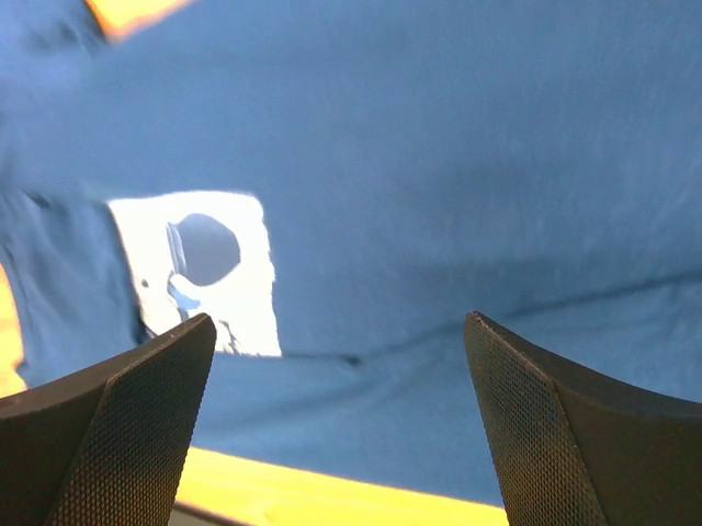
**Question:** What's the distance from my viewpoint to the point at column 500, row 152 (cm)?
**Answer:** Around 20.0 cm

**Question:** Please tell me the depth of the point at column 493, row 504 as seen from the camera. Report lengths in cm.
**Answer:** Around 24.4 cm

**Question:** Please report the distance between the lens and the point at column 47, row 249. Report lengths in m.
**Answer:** Around 0.401 m

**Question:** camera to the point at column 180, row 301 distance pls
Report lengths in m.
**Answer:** Around 0.328 m

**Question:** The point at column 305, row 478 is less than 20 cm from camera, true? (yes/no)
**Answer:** No

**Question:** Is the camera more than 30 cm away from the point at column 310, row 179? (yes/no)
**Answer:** No

